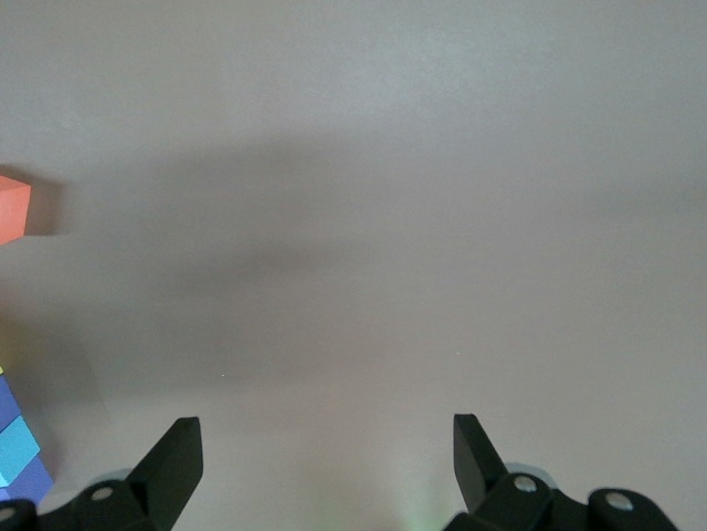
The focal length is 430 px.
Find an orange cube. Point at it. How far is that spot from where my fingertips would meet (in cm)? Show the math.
Where the fingertips would meet: pixel (328, 423), depth ≈ 16.4 cm
Orange cube: pixel (13, 190), depth ≈ 44.2 cm
Ahead = object depth − fingertip depth = 44.2 − 16.4 = 27.8 cm
Right of the fingertips ≈ -34.7 cm
Down from the fingertips ≈ -13.9 cm
Total distance = √(ahead² + right² + down²) = √(27.8² + (-34.7)² + (-13.9)²) = 46.6 cm
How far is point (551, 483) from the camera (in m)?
0.644
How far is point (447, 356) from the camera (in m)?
0.560
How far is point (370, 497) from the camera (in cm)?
63.9
